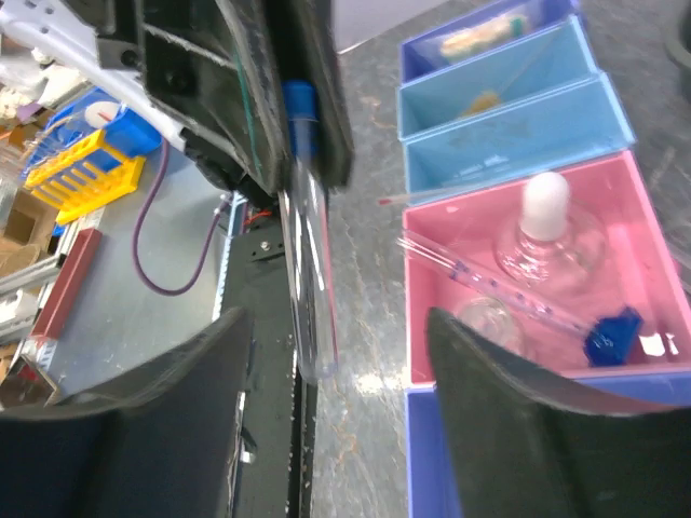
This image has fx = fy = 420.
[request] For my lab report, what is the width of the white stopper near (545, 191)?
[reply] The white stopper near (545, 191): about 2.6 cm.
